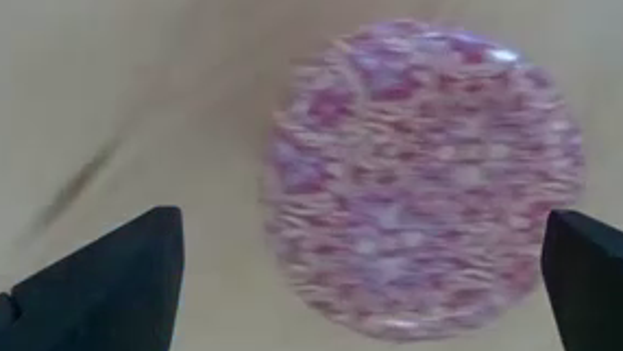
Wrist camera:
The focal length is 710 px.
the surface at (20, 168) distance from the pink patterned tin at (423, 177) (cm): 8.8
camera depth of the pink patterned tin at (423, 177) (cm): 12.6
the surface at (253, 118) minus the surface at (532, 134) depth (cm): 3.0
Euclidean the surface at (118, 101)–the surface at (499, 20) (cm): 8.8
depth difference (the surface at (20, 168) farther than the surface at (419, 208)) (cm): 2.7
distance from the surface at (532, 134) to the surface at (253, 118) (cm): 6.1
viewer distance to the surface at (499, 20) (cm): 16.2
